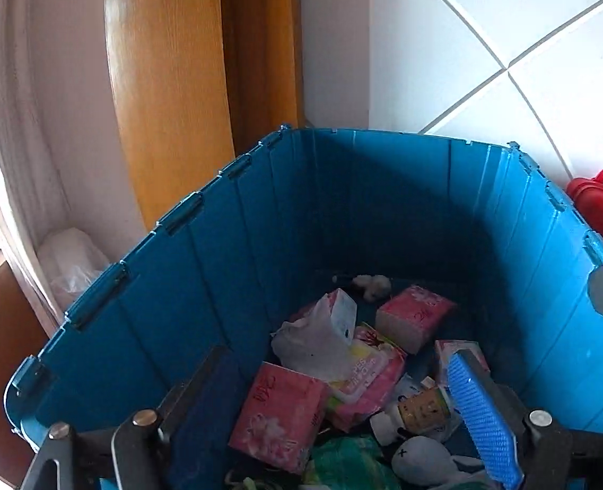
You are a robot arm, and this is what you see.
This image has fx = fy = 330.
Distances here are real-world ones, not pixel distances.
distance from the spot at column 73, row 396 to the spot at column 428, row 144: 55.8 cm.
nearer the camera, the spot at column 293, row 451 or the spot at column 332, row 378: The spot at column 293, row 451.
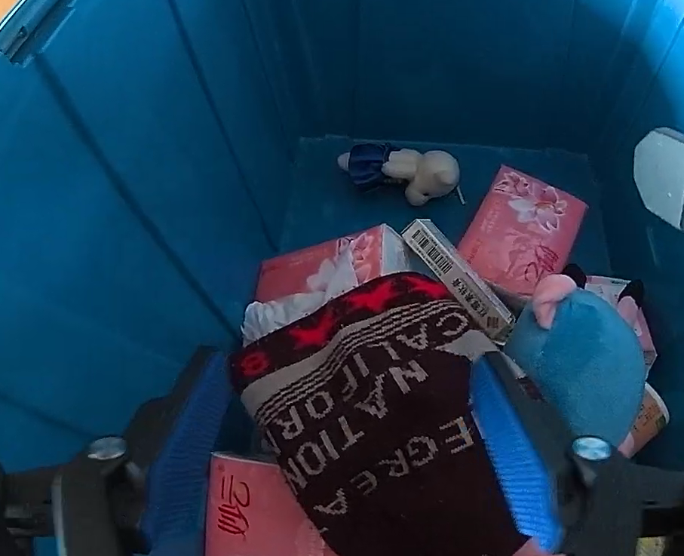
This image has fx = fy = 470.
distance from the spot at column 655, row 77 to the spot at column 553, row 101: 10.9 cm.
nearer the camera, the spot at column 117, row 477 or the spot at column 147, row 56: The spot at column 117, row 477.
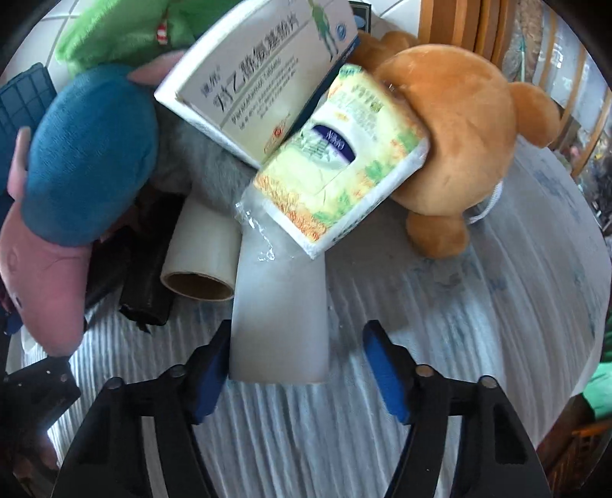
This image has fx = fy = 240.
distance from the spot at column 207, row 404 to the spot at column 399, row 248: 14.3 cm.
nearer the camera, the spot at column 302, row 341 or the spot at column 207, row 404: The spot at column 207, row 404.
